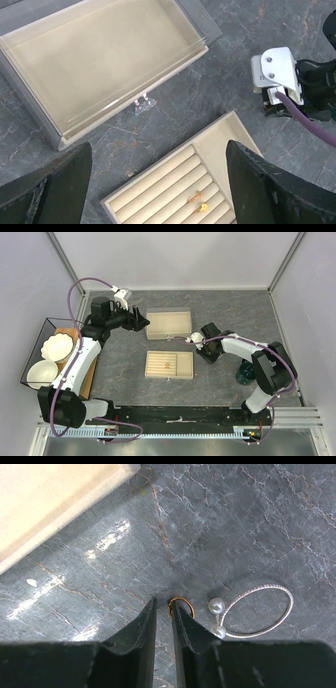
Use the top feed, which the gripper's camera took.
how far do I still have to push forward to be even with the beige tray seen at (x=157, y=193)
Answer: Only counting the approach direction, the beige tray seen at (x=157, y=193) is forward of the fingertip plane by 7.9 cm.
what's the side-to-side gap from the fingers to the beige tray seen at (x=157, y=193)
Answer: The side-to-side move that centers the gripper on the beige tray seen at (x=157, y=193) is 0.3 cm left.
